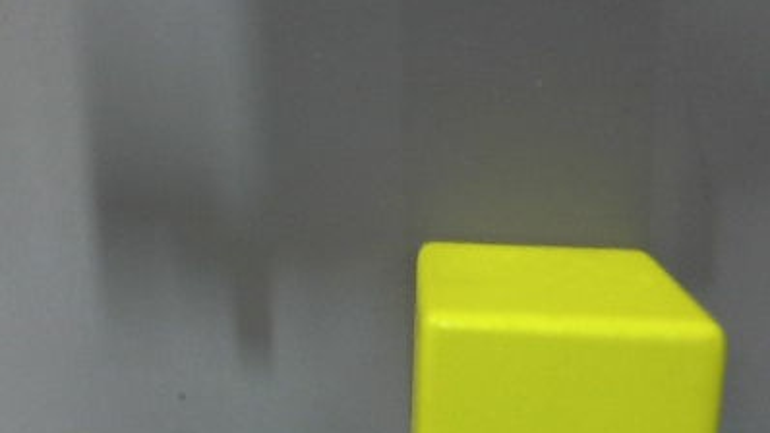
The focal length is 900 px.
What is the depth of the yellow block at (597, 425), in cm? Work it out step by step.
Real size ~ 4.8 cm
Edges: (412, 418), (716, 430)
Size in pixels = sqrt((716 - 412)**2 + (430 - 418)**2) = 304 px
Distance from the camera = focal length * real size / size in pixels = 900 * 4.8 / 304 = 14.2 cm
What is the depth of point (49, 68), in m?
0.182
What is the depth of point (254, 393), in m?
0.196
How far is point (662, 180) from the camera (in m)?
0.186
